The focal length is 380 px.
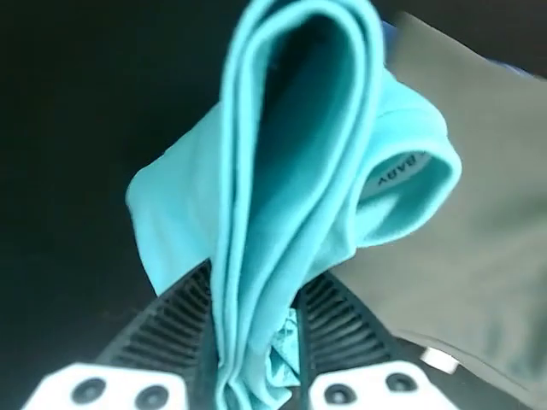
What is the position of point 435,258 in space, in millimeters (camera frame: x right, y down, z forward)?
(98, 35, 254)

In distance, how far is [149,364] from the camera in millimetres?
84

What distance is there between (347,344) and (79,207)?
21.4 centimetres

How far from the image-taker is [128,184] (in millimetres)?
247

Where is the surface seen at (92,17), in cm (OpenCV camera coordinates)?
(-12.2, -11.8, 24.4)

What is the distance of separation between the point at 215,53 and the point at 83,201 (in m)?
0.13

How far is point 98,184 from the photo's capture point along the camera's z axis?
24.6 centimetres

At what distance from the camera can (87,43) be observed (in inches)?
9.60

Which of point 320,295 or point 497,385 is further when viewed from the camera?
point 497,385

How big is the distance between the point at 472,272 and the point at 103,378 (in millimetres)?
244

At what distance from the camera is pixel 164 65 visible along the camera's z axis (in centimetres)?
24.9

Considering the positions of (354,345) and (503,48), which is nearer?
(354,345)

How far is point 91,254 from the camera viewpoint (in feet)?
0.81

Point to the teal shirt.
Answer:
(291, 180)

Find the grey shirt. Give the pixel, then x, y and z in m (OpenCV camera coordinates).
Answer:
[462,282], at (0.118, 0.052, 0.259)

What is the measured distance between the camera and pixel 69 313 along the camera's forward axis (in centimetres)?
24.4

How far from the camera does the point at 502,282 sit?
262mm

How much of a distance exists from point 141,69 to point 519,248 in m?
0.27

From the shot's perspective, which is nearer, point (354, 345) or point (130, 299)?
point (354, 345)
